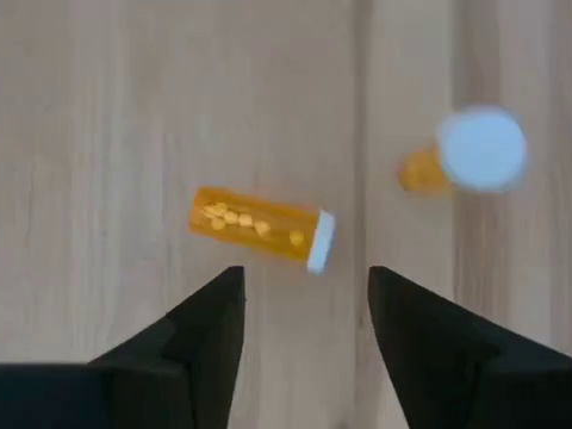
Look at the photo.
**Question:** Distance the end effector must still advance to come level with the tipped bottle @ 260,229?
**Answer:** 6.3 centimetres more.

**Question:** In the camera on the hand, the upright bottle @ 471,151 is how much up or down from the gripper center line?
**Answer:** Go 3.3 centimetres up.

**Question:** Work out how far the upright bottle @ 471,151 is from the camera's viewpoint.
**Answer:** 12.4 centimetres or so.

**Question:** Please say if the upright bottle @ 471,151 is on the left or right of the tool.
**Answer:** From what I can see, right.

